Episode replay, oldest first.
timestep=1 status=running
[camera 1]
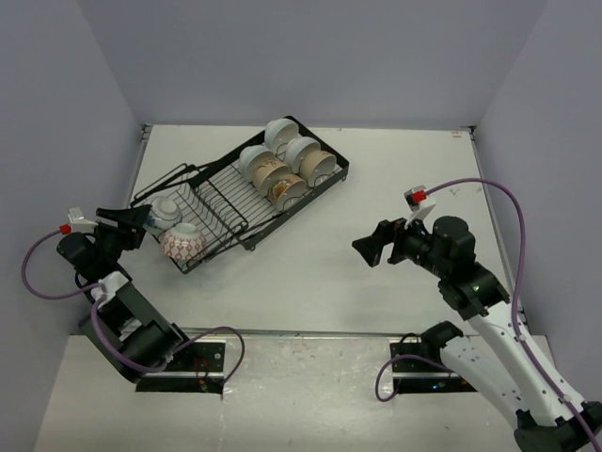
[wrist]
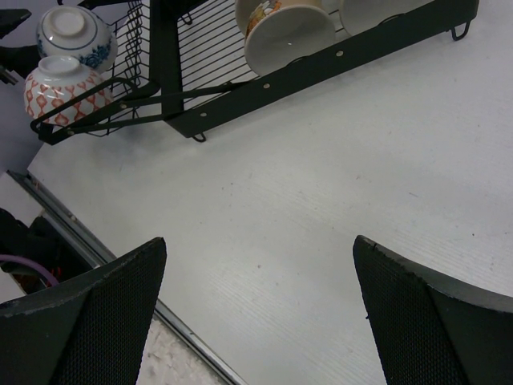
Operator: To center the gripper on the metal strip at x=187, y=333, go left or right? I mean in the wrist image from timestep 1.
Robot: left
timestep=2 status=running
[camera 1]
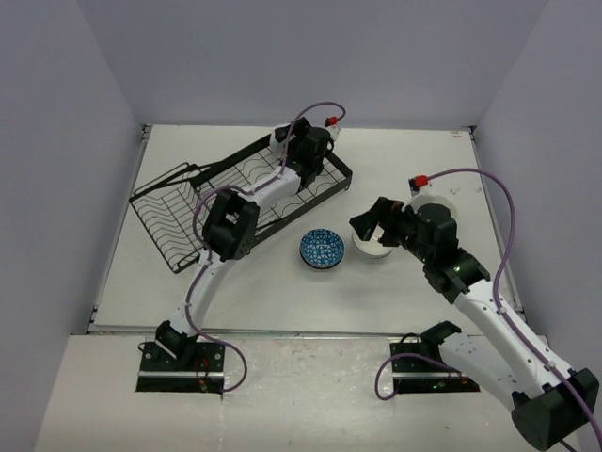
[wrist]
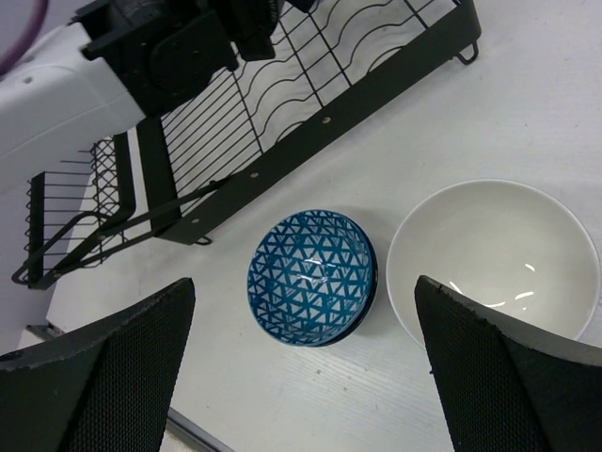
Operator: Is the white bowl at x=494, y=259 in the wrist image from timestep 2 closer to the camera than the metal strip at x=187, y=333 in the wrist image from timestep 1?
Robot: yes
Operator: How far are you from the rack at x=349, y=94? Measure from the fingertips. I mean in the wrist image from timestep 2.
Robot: about 23.7cm
